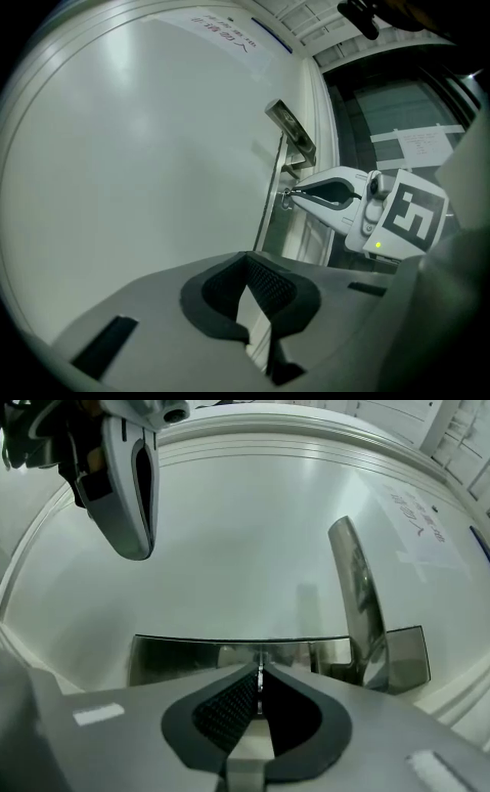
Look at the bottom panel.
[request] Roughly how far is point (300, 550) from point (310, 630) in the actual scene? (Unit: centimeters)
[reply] Approximately 9.6 cm.
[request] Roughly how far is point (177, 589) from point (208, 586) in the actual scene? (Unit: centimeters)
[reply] Approximately 3.6 cm.
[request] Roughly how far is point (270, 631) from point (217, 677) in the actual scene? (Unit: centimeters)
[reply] Approximately 6.7 cm.
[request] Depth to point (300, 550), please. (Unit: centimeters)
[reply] Approximately 17.5 cm.
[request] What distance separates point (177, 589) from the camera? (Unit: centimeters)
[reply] Approximately 16.9 cm.
